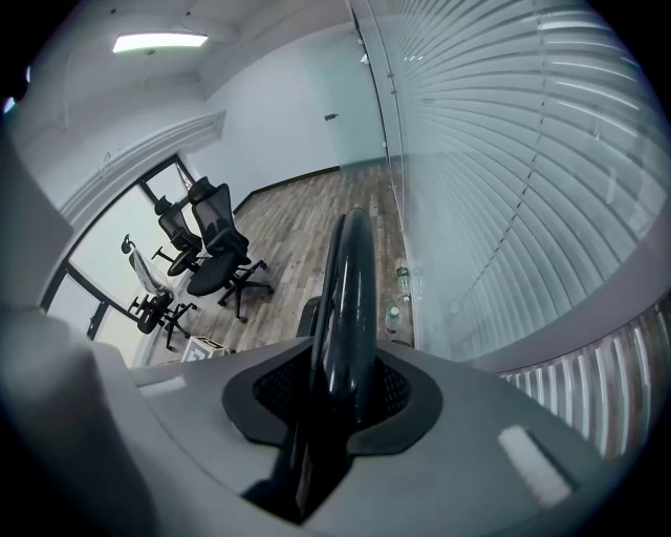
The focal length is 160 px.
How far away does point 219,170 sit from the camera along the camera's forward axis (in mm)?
2407

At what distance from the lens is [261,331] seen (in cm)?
112.7

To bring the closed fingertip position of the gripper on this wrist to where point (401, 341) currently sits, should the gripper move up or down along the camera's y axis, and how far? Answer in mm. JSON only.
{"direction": "down", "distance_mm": 416}

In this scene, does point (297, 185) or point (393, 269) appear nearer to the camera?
point (393, 269)

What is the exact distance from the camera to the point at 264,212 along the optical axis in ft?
8.11

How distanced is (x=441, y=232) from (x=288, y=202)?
2.41 meters

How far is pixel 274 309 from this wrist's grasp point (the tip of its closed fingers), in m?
1.28

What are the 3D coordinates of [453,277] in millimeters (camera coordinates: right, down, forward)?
(325, 40, 374)

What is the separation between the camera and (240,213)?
282.9 centimetres

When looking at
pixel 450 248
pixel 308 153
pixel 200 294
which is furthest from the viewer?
pixel 308 153

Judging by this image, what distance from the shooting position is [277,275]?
146.6 centimetres

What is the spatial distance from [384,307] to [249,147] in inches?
136.95

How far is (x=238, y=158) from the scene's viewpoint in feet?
8.40

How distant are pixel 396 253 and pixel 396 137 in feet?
2.83

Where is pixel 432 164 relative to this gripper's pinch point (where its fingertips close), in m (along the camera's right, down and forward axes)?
(0.312, -0.363, 0.296)

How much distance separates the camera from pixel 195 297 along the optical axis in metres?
1.58

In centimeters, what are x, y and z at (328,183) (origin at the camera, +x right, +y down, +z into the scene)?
(-11.0, -131.7, 244.0)

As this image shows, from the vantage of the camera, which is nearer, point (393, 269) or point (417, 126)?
point (417, 126)

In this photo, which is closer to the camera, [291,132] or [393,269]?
[393,269]

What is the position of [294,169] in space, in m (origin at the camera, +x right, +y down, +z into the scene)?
(-0.794, -1.800, 2.731)

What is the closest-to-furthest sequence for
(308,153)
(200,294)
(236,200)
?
(200,294)
(308,153)
(236,200)

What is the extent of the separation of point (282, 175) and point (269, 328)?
2899mm

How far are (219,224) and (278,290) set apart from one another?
76.8cm

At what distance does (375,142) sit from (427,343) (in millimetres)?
2761

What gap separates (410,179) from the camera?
0.78m

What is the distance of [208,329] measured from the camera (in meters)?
1.24

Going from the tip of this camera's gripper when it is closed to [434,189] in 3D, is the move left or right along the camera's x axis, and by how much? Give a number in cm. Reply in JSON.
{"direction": "right", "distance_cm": 33.2}
